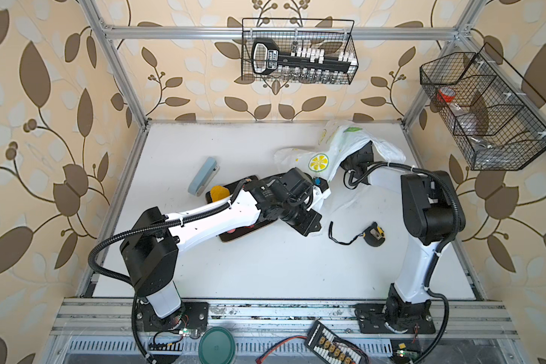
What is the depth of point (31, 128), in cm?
67.5
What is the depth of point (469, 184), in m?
0.912
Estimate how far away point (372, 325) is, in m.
0.737
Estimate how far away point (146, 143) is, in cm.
116.7
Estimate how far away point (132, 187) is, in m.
1.026
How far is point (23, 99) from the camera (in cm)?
65.4
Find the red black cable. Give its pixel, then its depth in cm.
(279, 345), 71.8 cm
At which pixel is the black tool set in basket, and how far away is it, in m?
(308, 63), 0.832 m
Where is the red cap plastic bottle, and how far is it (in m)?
(471, 119), 0.801 m
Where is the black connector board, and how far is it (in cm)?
(331, 349), 69.5 cm
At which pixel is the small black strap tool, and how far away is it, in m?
(373, 236), 0.877 m
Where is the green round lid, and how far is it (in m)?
(217, 349), 0.625 m
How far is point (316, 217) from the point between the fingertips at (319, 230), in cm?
11.1
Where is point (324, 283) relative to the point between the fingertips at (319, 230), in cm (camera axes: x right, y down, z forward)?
2.9, 17.9, 6.8
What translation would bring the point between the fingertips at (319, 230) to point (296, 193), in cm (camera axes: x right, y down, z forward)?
-8.2, -12.1, -12.9
